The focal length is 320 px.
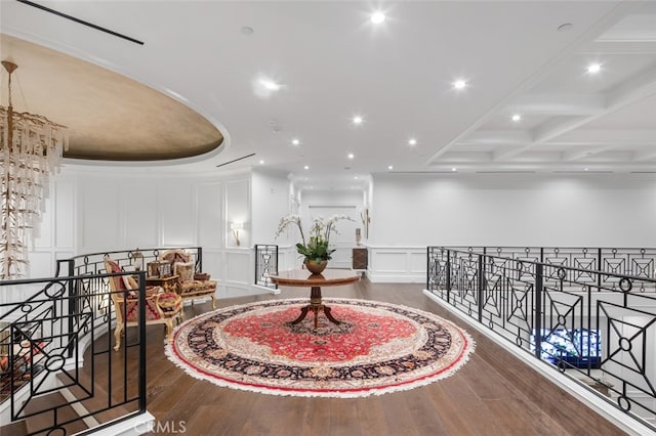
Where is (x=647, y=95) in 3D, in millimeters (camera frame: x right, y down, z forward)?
(3864, -1482, 3830)

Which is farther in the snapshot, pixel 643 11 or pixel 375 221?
pixel 375 221

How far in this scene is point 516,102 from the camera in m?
4.51

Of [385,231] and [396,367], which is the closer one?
[396,367]

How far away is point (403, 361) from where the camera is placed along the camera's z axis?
3445 mm

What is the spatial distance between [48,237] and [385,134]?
8.85 metres

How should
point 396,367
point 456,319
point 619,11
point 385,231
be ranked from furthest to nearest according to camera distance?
point 385,231, point 456,319, point 396,367, point 619,11

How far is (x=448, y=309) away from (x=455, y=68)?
13.4ft

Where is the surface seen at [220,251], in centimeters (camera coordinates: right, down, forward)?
(-292, 91, 862)

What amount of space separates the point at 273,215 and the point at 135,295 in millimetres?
4700

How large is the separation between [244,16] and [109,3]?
0.91 m

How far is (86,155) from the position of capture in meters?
8.17

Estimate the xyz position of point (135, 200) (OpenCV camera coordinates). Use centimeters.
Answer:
(-534, -50, 880)

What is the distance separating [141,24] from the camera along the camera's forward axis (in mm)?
2418

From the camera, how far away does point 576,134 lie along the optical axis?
5871mm

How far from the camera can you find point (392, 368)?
327 cm

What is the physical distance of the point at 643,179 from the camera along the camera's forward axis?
8.59 meters

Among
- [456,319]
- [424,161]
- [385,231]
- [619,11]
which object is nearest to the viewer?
[619,11]

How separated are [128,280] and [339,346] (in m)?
2.82

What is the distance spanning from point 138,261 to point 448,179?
25.1ft

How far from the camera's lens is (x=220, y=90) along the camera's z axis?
11.8ft

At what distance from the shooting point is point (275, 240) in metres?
8.66

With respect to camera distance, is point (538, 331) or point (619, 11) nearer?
point (619, 11)
